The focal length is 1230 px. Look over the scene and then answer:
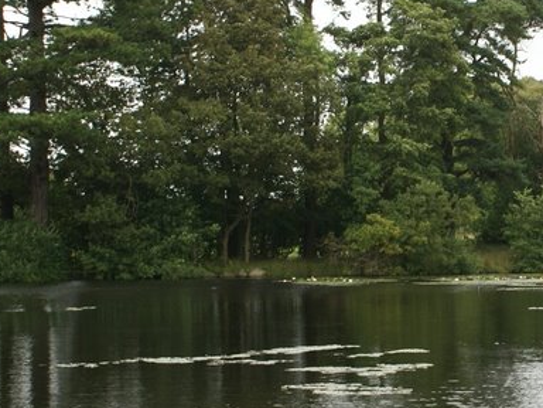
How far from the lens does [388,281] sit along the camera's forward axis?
49180 mm

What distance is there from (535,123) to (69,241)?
90.7ft

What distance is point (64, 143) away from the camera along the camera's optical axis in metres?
53.3

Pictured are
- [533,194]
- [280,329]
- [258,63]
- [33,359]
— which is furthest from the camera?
[533,194]

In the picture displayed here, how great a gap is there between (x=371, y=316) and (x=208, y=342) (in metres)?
6.43

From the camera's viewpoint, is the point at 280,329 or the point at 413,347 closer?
the point at 413,347

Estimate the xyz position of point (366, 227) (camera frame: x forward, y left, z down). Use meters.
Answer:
(53.31, -4.14, 1.02)

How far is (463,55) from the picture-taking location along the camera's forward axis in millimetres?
57239

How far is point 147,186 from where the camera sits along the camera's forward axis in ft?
181

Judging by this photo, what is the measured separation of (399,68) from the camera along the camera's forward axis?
57.3 metres

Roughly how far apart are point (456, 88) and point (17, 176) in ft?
65.6

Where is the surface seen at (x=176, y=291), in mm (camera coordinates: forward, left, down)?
(42195, 3169, 2925)

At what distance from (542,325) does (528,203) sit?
32073 millimetres

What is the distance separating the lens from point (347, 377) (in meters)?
16.2

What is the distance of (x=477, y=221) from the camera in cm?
5463

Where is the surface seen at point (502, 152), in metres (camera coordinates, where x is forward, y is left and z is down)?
(62.08, -11.82, -2.65)

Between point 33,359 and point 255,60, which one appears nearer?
point 33,359

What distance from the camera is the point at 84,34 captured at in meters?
49.6

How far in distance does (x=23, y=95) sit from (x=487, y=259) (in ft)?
72.0

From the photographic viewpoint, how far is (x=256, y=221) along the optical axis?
200ft

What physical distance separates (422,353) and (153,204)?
37014 millimetres

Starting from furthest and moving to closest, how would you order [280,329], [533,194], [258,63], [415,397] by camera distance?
1. [533,194]
2. [258,63]
3. [280,329]
4. [415,397]

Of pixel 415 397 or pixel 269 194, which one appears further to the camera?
pixel 269 194
